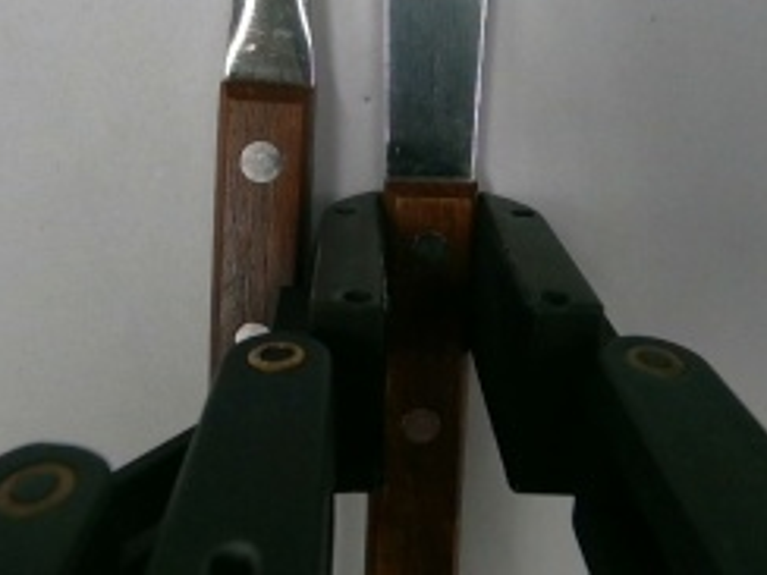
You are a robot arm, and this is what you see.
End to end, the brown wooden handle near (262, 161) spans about 3.3 centimeters.
